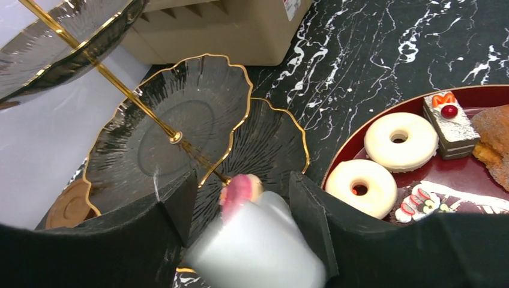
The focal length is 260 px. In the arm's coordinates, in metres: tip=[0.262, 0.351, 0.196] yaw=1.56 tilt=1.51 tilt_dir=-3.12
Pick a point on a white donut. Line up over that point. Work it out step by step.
White donut: pixel (356, 172)
Going straight down, the gripper lands at: (316, 249)
Error right in the image ≈ 0.059 m
Error up in the image ≈ 0.064 m
Image right, in the arm's axes = (cos(yaw), sin(yaw)) = (cos(1.56), sin(1.56)) = (0.011, 1.000)
Image up, in the arm's axes = (-sin(yaw), cos(yaw)) = (-1.000, 0.011)
Move = error right × image right + error up × image up = 0.059 × (0.011, 1.000) + 0.064 × (-1.000, 0.011) = (-0.063, 0.060) m
Goal = tip + move = (0.262, 0.351) + (-0.063, 0.060) = (0.199, 0.411) m
Distance to move = √((-0.063)² + 0.060²) = 0.087 m
Already lined up (within 0.02 m)? 0.087 ≥ 0.02, so no
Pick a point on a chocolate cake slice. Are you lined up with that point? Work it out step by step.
Chocolate cake slice: pixel (446, 116)
Going straight down, the gripper lands at: (316, 249)
Error right in the image ≈ 0.154 m
Error up in the image ≈ 0.097 m
Image right, in the arm's axes = (cos(yaw), sin(yaw)) = (cos(1.56), sin(1.56)) = (0.011, 1.000)
Image up, in the arm's axes = (-sin(yaw), cos(yaw)) = (-1.000, 0.011)
Move = error right × image right + error up × image up = 0.154 × (0.011, 1.000) + 0.097 × (-1.000, 0.011) = (-0.095, 0.155) m
Goal = tip + move = (0.262, 0.351) + (-0.095, 0.155) = (0.167, 0.506) m
Distance to move = √((-0.095)² + 0.155²) = 0.182 m
Lined up (within 0.02 m)? 0.182 ≥ 0.02, so no
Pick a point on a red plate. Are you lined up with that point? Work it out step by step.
Red plate: pixel (461, 174)
Going straight down, the gripper lands at: (316, 249)
Error right in the image ≈ 0.155 m
Error up in the image ≈ 0.054 m
Image right, in the arm's axes = (cos(yaw), sin(yaw)) = (cos(1.56), sin(1.56)) = (0.011, 1.000)
Image up, in the arm's axes = (-sin(yaw), cos(yaw)) = (-1.000, 0.011)
Move = error right × image right + error up × image up = 0.155 × (0.011, 1.000) + 0.054 × (-1.000, 0.011) = (-0.052, 0.156) m
Goal = tip + move = (0.262, 0.351) + (-0.052, 0.156) = (0.210, 0.507) m
Distance to move = √((-0.052)² + 0.156²) = 0.164 m
Lined up (within 0.02 m)? 0.164 ≥ 0.02, so no
